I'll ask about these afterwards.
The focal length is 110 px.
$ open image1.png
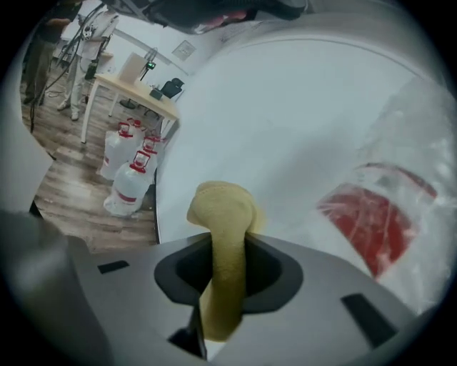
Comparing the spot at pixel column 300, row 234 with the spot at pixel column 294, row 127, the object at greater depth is the spot at pixel column 294, row 127.
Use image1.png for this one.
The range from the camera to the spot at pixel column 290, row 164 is 33.3 cm.
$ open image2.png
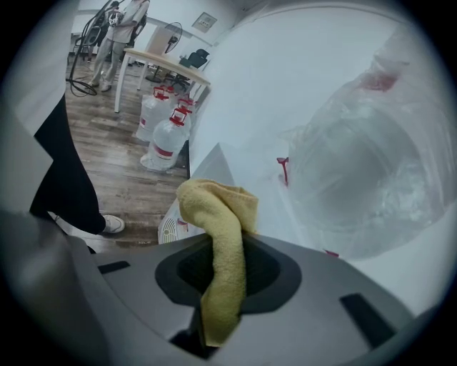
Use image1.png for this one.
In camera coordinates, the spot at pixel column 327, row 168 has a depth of 25.9 cm.
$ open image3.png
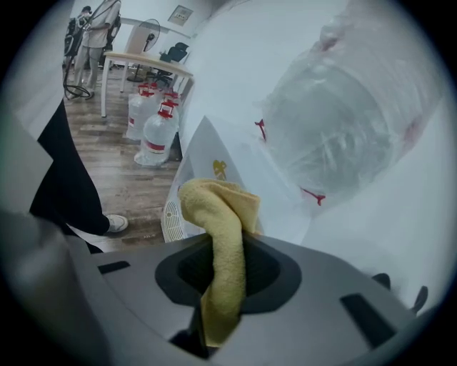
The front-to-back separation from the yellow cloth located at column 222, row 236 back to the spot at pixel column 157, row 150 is 72.1 cm.
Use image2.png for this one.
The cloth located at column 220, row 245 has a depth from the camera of 8.4 cm.
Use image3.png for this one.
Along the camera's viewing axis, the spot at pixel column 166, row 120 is 67.0 cm out.
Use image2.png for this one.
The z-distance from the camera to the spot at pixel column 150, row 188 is 78.3 cm.
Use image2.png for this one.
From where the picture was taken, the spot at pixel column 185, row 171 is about 109.3 cm away.
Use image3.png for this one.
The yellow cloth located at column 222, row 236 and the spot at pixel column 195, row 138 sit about 21.9 cm from each other.
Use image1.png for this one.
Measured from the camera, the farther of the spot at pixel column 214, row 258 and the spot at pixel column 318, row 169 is the spot at pixel column 318, row 169.
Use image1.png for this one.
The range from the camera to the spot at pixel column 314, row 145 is 29.5 cm.
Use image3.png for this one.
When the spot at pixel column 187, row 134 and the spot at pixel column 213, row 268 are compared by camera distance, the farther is the spot at pixel column 187, row 134.
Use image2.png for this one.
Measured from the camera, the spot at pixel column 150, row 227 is 64.8 cm away.
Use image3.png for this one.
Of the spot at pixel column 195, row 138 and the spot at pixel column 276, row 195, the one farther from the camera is the spot at pixel column 195, row 138.
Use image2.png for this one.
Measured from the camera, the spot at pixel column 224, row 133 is 70.3 cm away.
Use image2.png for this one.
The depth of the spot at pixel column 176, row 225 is 38.2 cm.
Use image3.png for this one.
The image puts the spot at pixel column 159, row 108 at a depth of 66.2 cm.
